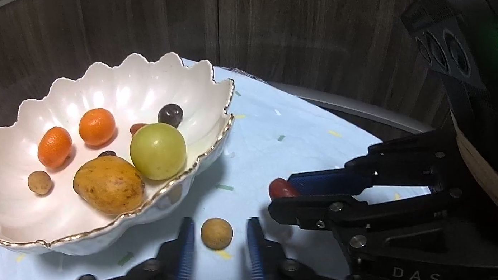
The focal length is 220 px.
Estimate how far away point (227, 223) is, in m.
0.154
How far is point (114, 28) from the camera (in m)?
0.422
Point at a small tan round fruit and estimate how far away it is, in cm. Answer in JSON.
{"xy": [217, 233], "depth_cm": 14.6}
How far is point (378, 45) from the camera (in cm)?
30.0
